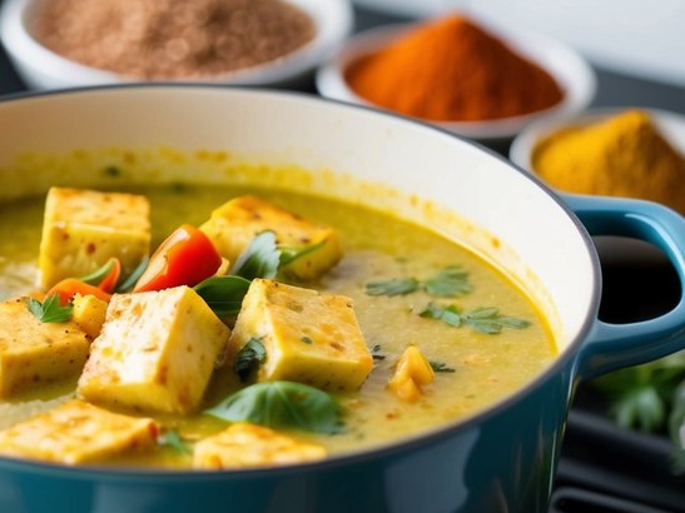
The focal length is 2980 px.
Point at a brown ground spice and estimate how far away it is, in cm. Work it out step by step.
Location: (169, 20)
Edges: (35, 20), (312, 23)
Size in pixels = sqrt((312 - 35)^2 + (23 - 20)^2) = 277 px
Physical size ≈ 12.5 cm
Distance = focal length * physical size / size in pixels = 2980 * 12.5 / 277 = 134.5 cm
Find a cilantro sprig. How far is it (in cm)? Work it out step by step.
Location: (473, 318)
Edges: (418, 310), (529, 325)
Size in pixels = sqrt((529 - 418)^2 + (325 - 310)^2) = 112 px
Physical size ≈ 3.6 cm
Distance = focal length * physical size / size in pixels = 2980 * 3.6 / 112 = 95.8 cm
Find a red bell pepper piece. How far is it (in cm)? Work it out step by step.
Location: (180, 260)
Edges: (134, 289), (212, 240)
Size in pixels = sqrt((212 - 134)^2 + (289 - 240)^2) = 92 px
Physical size ≈ 3.0 cm
Distance = focal length * physical size / size in pixels = 2980 * 3.0 / 92 = 97.2 cm
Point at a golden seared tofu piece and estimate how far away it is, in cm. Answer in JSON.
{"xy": [77, 436], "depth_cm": 87.0}
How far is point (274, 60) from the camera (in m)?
1.332
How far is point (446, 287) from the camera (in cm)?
100.7
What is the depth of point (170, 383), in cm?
90.3
